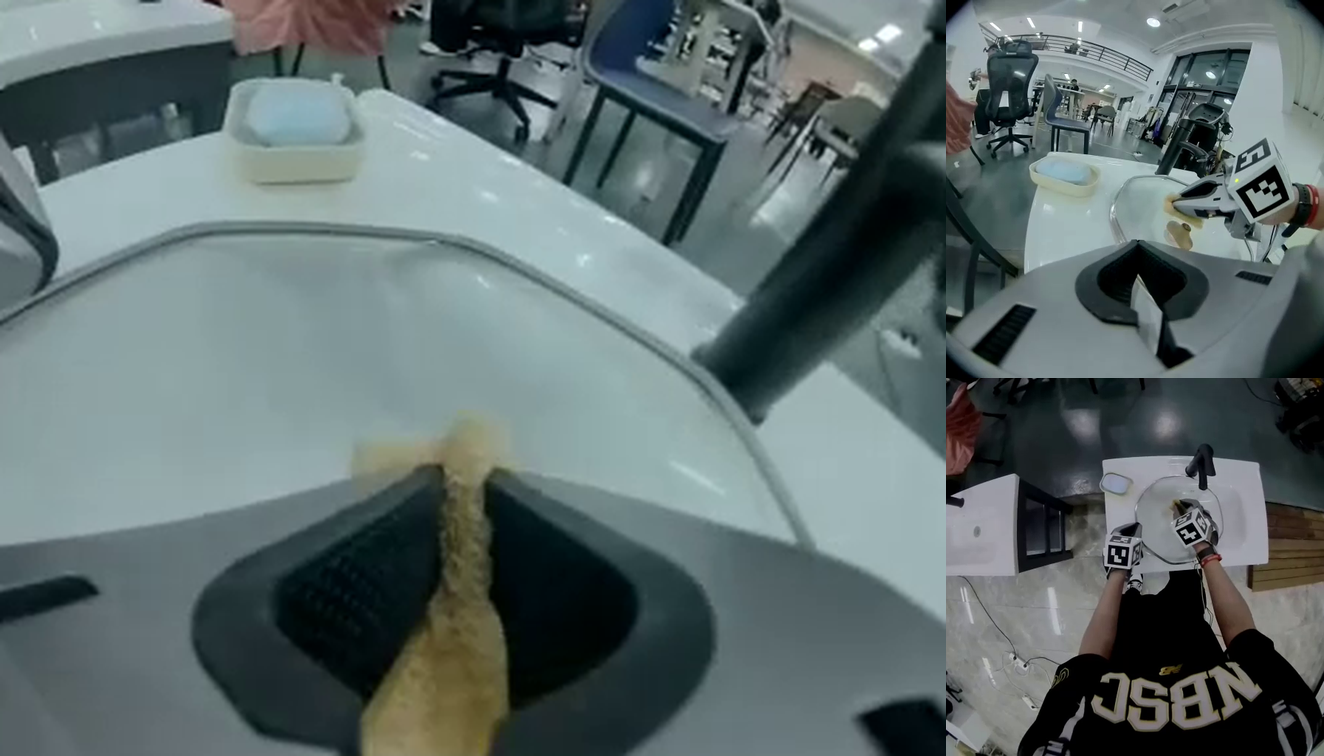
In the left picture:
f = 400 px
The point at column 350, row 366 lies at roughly 148 mm from the camera.
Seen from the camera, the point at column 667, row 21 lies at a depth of 816 mm.
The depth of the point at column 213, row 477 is 116 mm.
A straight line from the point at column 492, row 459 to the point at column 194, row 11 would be 693 mm long.
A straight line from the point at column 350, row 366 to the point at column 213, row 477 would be 61 mm long.
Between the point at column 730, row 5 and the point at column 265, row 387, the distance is 1467 mm.
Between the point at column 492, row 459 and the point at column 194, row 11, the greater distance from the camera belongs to the point at column 194, row 11.
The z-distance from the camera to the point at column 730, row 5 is 718 mm.
